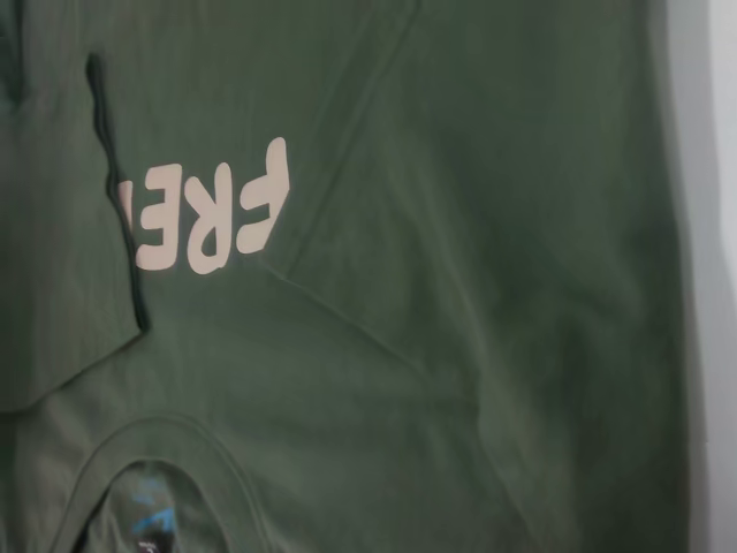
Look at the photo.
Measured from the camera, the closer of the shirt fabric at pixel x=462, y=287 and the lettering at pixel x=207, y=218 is the shirt fabric.
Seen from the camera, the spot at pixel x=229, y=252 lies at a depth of 311 millimetres.
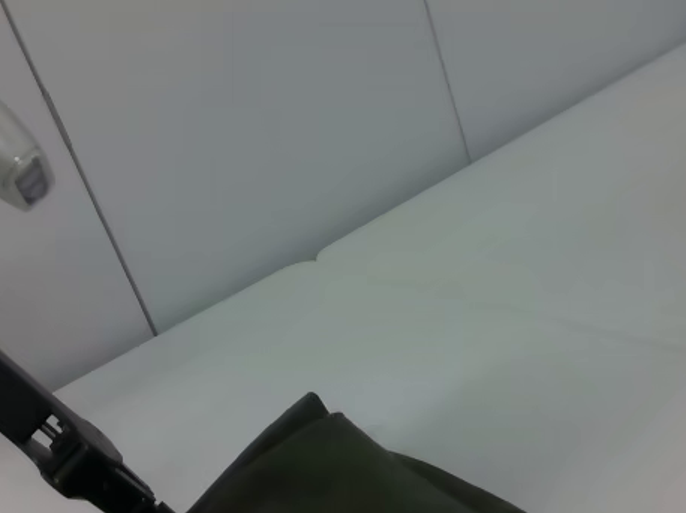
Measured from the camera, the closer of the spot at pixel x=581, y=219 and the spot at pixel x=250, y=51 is the spot at pixel x=581, y=219.
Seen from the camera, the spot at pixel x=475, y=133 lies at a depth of 971 millimetres.
